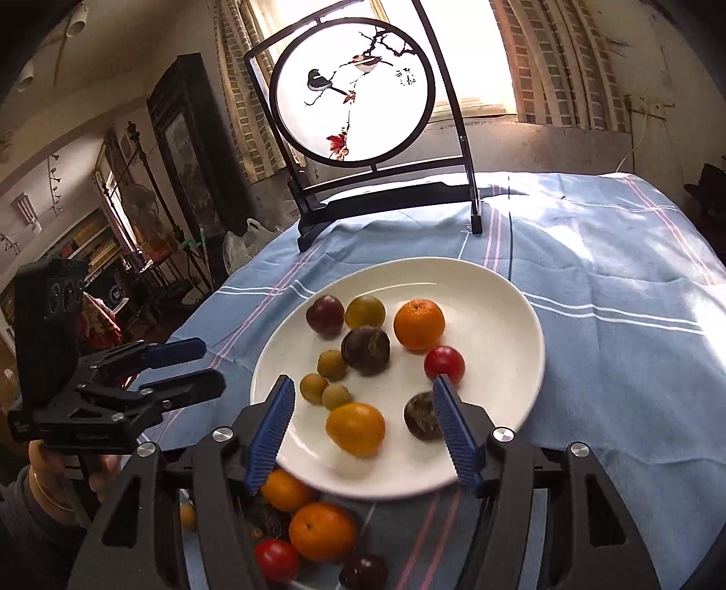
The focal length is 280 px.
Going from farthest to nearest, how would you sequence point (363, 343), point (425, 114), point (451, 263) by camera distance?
point (425, 114) → point (451, 263) → point (363, 343)

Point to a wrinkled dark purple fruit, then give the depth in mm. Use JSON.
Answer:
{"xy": [365, 351], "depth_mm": 243}

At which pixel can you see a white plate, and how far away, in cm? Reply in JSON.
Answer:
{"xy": [499, 309], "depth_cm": 23.3}

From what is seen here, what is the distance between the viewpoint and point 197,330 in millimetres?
423

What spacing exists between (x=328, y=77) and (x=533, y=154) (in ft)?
2.91

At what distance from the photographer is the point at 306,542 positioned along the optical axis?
120 mm

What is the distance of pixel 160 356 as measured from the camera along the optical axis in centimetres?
18.2

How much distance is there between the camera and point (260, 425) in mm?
82

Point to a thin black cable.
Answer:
(511,232)

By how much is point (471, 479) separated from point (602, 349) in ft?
0.69

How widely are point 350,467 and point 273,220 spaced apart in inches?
57.02

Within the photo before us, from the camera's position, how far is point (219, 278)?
1672mm

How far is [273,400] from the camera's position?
9.7cm

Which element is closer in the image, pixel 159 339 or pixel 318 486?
pixel 318 486

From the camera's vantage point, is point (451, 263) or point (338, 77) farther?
point (338, 77)

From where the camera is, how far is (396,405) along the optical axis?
0.21 meters

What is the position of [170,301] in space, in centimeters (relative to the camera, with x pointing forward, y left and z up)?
(258.6, 217.4, 9.0)

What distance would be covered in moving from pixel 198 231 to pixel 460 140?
1.87 meters

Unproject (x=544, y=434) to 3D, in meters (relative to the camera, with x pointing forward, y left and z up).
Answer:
(0.151, -0.125, -0.087)

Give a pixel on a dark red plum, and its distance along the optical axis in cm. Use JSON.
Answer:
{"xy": [325, 316], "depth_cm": 28.6}

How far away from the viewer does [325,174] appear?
1.29m

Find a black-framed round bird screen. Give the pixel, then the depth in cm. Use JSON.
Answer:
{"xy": [359, 105], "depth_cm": 39.3}
